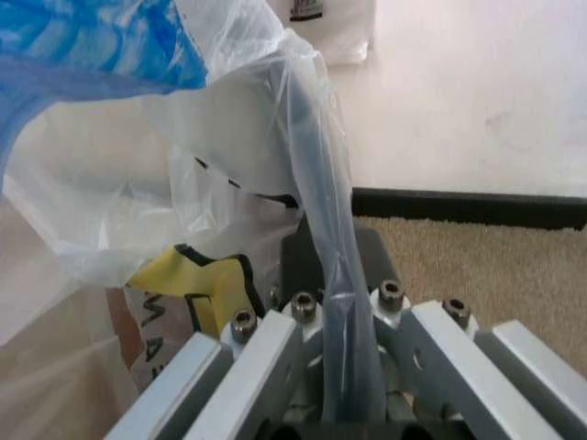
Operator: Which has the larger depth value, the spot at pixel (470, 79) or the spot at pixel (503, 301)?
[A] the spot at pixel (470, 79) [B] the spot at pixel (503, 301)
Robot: [B] the spot at pixel (503, 301)
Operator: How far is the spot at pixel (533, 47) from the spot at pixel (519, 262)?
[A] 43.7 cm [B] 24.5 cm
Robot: [B] 24.5 cm
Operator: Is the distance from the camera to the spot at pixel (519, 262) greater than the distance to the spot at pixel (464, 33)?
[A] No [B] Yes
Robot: [B] Yes
